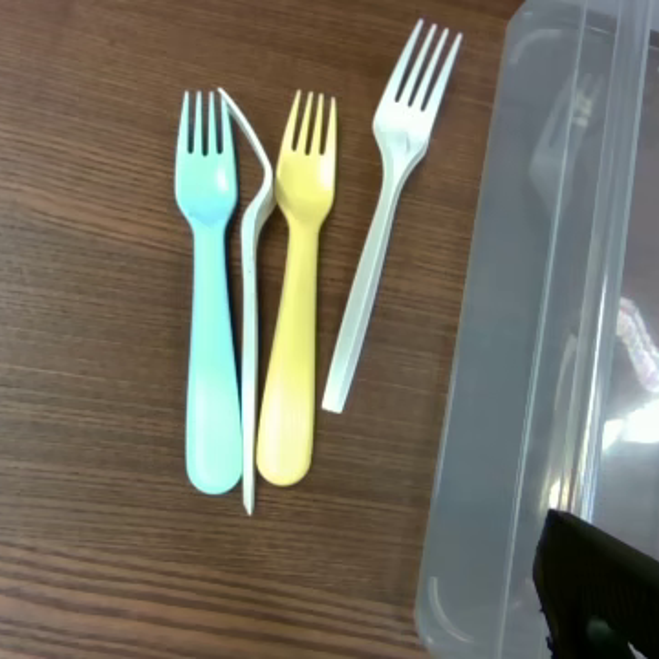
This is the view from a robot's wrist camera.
Operator: From the camera's view, which side of the thin white fork at [407, 110] faces away from the yellow fork at [304, 172], right or left, so a sideways reach there won't hit the yellow fork at [304, 172]?
Robot: Right.
Operator: Along the camera's left-right direction, which way would the thin white fork at [407, 110] have to move to get farther from the blue fork at [207, 163]: right or left?
Robot: Right.
